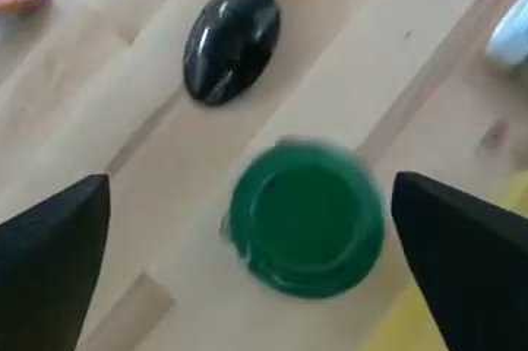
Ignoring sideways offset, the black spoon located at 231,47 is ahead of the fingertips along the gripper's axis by 0.144 meters.
